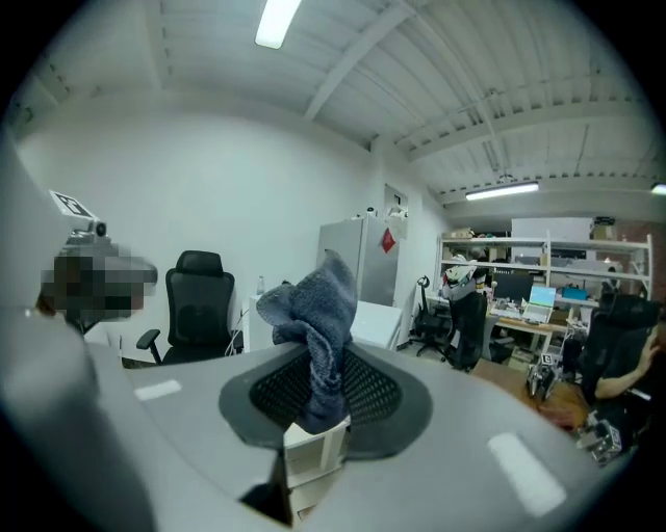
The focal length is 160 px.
Please verify whether the lens is less than 5.4 m from pixel (426, 229). yep
nearer the camera? pixel (263, 170) or pixel (196, 255) pixel (196, 255)
What distance separates pixel (339, 242) from the camera? Measure in metres. A rough figure will do. Digits only. 1.2
How far off is pixel (452, 310) from whoever took this picture? Measure in metres. A rough figure will do. Digits only. 1.3
How far away does pixel (310, 382) sit from the point where this was shot? Measure in metres. A rough figure will do. Digits only. 0.1
Estimate depth: pixel (255, 324). Measure in metres. A rough figure will do. Digits only. 0.5
